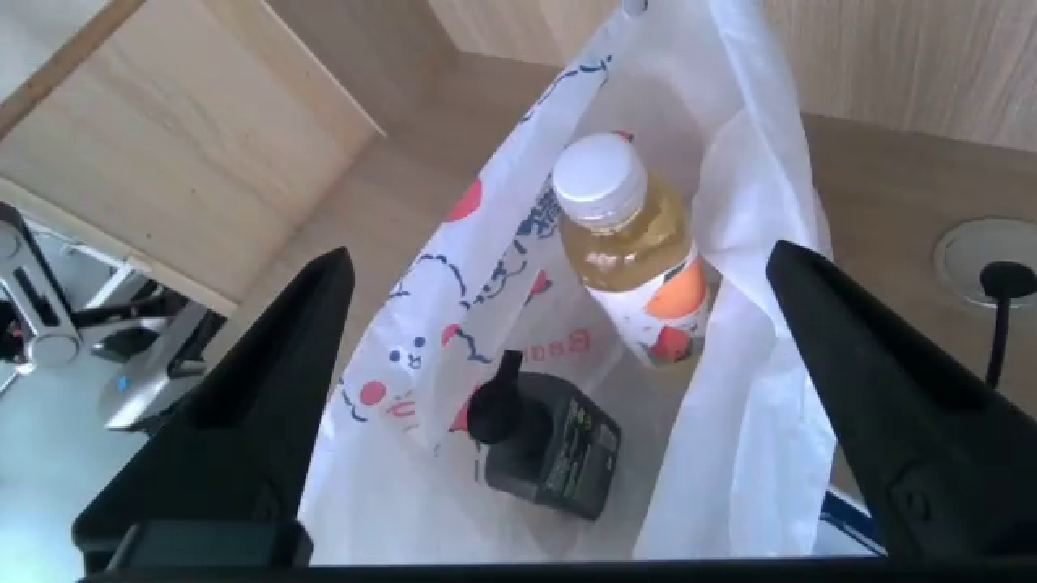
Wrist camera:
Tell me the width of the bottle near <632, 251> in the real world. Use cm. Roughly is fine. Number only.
6

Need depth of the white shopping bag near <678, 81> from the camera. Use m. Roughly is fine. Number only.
0.26

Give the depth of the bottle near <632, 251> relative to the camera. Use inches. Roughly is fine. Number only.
10

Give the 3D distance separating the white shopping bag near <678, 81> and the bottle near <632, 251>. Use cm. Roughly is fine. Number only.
9

